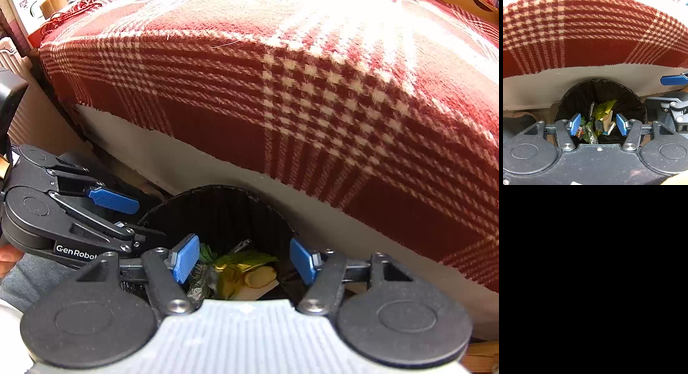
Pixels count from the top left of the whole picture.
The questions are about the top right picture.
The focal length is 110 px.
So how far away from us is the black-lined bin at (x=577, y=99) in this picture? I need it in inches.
14 inches.
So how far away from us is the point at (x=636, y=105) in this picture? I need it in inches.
15 inches.
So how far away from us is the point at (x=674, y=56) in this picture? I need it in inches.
8 inches.
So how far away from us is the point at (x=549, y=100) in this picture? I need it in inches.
19 inches.
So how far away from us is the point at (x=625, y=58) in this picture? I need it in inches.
8 inches.
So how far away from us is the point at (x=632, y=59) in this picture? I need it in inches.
8 inches.
